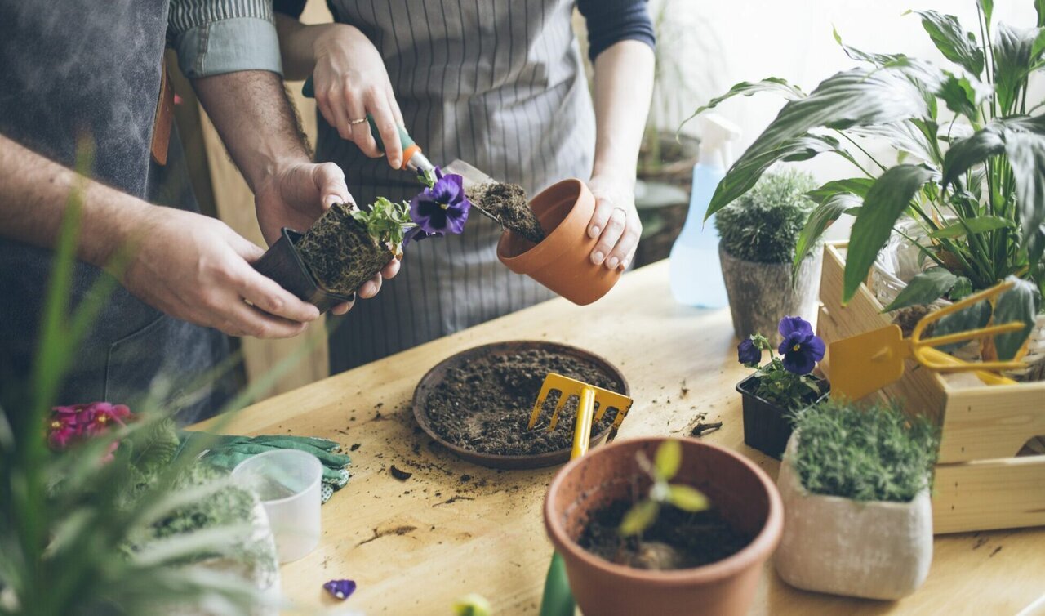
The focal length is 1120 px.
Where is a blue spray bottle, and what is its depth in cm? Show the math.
Position in the image: (700, 234)
Edges: (692, 305), (717, 116)
Span in pixels = sqrt((717 - 692)**2 + (305 - 116)**2) = 191 px
Actual span ~ 25.7 cm
Depth = focal length * actual span / span in pixels = 1120 * 25.7 / 191 = 150.7 cm
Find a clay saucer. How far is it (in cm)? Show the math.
Position in the image: (508, 348)
Edges: (414, 413), (627, 386)
Span in pixels = sqrt((627 - 414)**2 + (413 - 386)**2) = 215 px
Actual span ~ 25.1 cm
Depth = focal length * actual span / span in pixels = 1120 * 25.1 / 215 = 130.8 cm
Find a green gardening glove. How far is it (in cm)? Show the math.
Position in the image: (254, 445)
Edges: (181, 439), (346, 465)
Span in pixels = sqrt((346 - 181)**2 + (465 - 439)**2) = 167 px
Actual span ~ 18.0 cm
Depth = focal length * actual span / span in pixels = 1120 * 18.0 / 167 = 120.7 cm
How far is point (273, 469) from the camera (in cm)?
111.9
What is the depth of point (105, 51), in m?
1.340
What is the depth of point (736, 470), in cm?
99.8
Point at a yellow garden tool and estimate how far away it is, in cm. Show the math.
Position in the image: (892, 350)
Edges: (832, 370), (1022, 327)
Span in pixels = sqrt((1022 - 832)**2 + (370 - 327)**2) = 195 px
Actual span ~ 18.8 cm
Depth = focal length * actual span / span in pixels = 1120 * 18.8 / 195 = 108.0 cm
